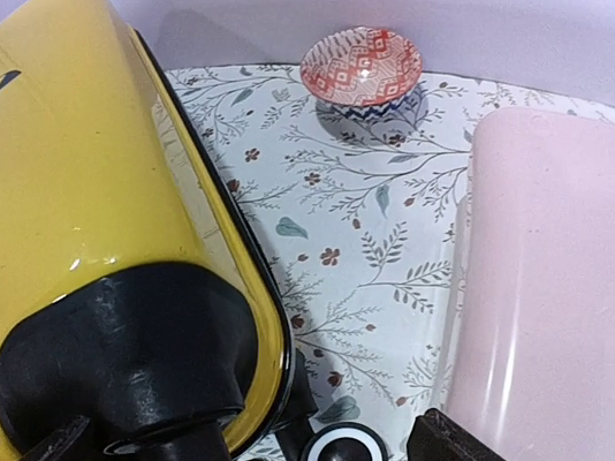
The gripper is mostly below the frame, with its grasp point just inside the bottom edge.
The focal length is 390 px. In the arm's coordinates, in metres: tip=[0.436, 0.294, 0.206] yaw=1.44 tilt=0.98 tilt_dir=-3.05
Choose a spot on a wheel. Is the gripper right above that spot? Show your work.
Wheel: pixel (346, 456)
Going straight down, the gripper lands at: (331, 434)
Gap right in the picture ≈ 0.008 m
Gap up in the picture ≈ -0.015 m
Picture right, in the arm's axes = (cos(yaw), sin(yaw)) = (cos(1.44), sin(1.44)) = (0.130, 0.991)
Picture up, in the arm's axes = (-sin(yaw), cos(yaw)) = (-0.991, 0.130)
Move = gap right × picture right + gap up × picture up = 0.008 × (0.130, 0.991) + (-0.015) × (-0.991, 0.130) = (0.016, 0.006) m
Goal = tip + move = (0.436, 0.294) + (0.016, 0.006) = (0.452, 0.300) m
Length of the move = √(0.016² + 0.006²) = 0.017 m
Lined up (within 0.02 m)? 0.017 < 0.02, so yes
